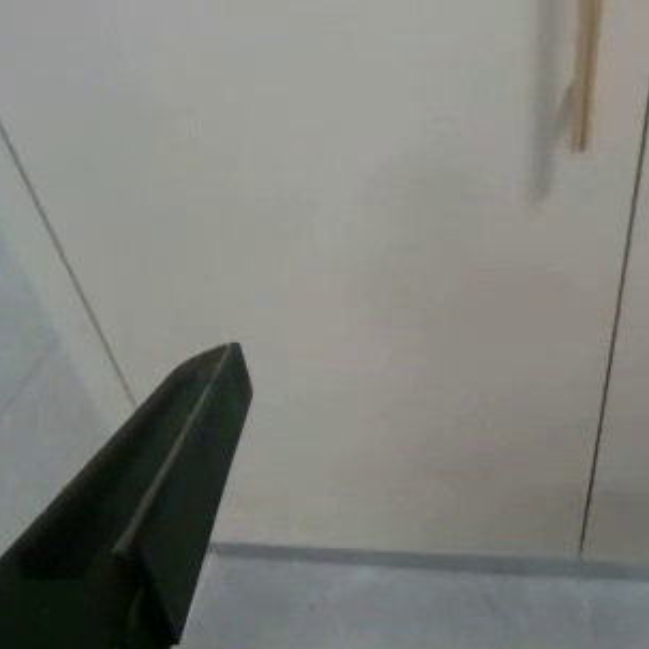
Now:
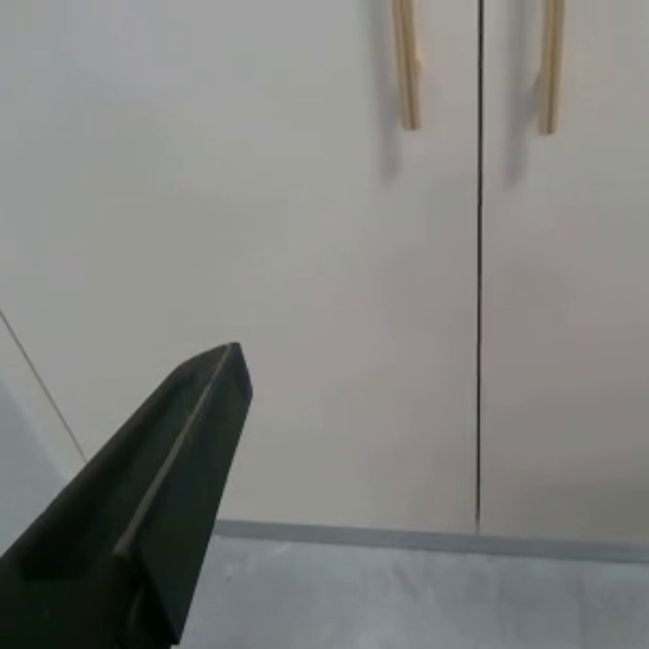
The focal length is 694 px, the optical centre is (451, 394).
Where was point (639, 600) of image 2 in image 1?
out of view
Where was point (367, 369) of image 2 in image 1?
[489, 394]
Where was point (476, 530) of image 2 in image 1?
[578, 554]
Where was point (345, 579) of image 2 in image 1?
[434, 605]
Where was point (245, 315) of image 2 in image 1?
[367, 341]
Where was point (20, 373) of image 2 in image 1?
[119, 403]
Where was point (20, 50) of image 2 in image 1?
[163, 71]
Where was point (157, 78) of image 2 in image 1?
[306, 98]
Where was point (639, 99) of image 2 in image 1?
out of view
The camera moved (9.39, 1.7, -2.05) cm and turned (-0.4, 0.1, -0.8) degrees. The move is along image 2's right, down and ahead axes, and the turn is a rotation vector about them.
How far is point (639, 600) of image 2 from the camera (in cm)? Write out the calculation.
Same point in image 1: out of view, so can't triangulate
Depth ≈ 74.3 cm
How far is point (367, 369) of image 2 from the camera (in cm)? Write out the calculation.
Same point in image 1: (489, 394)
Lens distortion: small
Corrected for the turn = (489, 394) rotated by (0.4, -0.1, 0.8) degrees = (488, 390)
Parallax in x = 488 − 367 = 121 px
Pixels from centre = 488 − 451 = 37 px
Depth = (focal length × move right − pixels from centre × move ahead) / parallax = (694 × 9.39 − 37 × (-2.05)) / 121 = (6516.66 − (-75.85)) / 121 = 6592.51 / 121 = 54.5 cm
